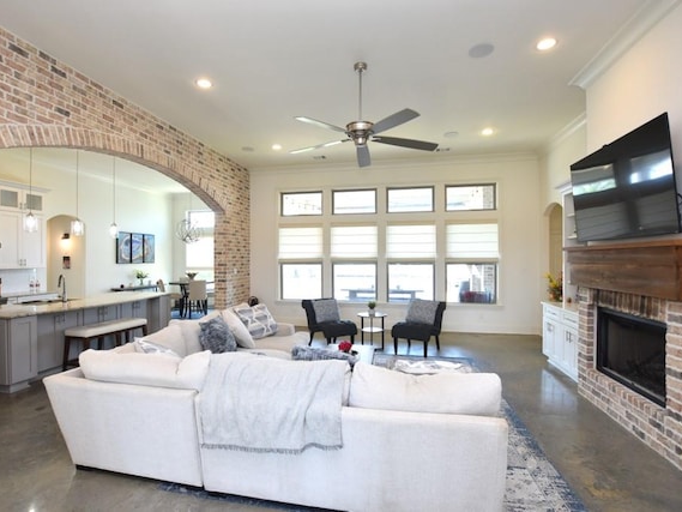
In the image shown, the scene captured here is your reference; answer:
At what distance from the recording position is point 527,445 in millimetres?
2991

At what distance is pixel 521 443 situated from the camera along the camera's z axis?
302cm

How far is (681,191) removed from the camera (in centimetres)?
287

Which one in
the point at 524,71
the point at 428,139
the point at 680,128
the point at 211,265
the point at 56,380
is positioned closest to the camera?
the point at 56,380

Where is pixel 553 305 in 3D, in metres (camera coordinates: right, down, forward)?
(2.92, 0.68, 5.22)

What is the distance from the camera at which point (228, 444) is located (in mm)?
2134

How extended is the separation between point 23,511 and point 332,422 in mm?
1927

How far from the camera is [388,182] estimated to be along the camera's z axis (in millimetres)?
7505

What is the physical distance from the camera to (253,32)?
10.5 feet

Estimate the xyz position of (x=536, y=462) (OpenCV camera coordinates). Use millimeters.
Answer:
(1419, 1504, 2748)

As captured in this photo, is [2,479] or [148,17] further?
[148,17]

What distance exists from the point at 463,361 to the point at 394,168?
3979 mm

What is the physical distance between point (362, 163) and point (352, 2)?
179cm

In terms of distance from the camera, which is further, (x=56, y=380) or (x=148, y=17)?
(x=148, y=17)

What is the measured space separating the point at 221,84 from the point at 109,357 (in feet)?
10.3

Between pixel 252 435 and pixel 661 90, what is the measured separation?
395 cm

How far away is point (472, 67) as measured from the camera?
388 centimetres

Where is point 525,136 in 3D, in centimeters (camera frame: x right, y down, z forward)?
(297, -194, 608)

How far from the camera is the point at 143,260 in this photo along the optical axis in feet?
31.2

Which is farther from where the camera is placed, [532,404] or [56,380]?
[532,404]

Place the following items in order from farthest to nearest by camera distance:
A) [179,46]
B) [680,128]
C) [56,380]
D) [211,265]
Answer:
[211,265] → [179,46] → [680,128] → [56,380]

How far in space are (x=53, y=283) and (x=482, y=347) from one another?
874 cm

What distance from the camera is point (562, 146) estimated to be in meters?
5.95
